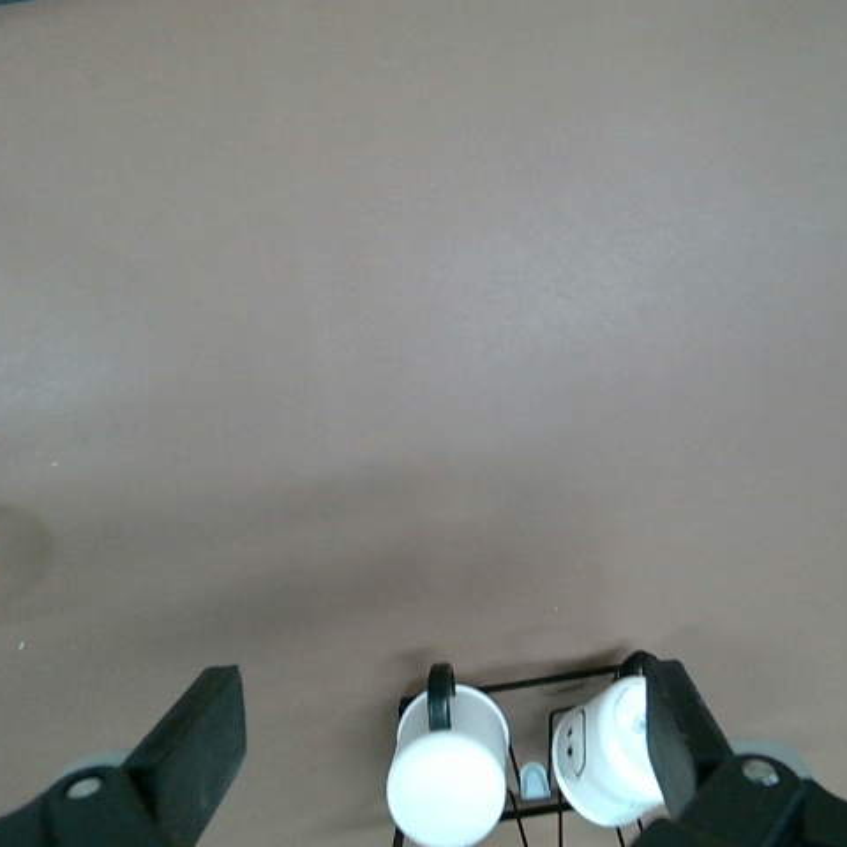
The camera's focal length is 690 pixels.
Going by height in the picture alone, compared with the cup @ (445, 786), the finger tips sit higher.
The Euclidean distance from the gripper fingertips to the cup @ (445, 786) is 16 inches.
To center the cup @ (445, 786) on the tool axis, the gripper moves 1 inch left and 10 inches down.
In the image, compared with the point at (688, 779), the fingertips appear higher.
